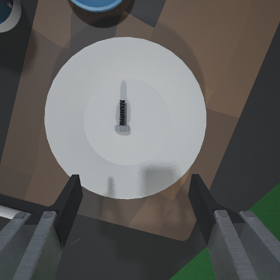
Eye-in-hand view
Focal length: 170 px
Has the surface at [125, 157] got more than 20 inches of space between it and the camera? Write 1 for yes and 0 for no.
0
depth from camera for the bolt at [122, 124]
Close to 8.5 inches.
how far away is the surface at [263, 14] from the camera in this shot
The depth is 8.8 inches.
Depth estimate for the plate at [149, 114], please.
9.0 inches, roughly.
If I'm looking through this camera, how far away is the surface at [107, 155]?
Roughly 9.2 inches.
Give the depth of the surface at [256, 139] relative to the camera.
About 9.9 inches.
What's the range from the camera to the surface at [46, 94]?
I'd say 8.6 inches.
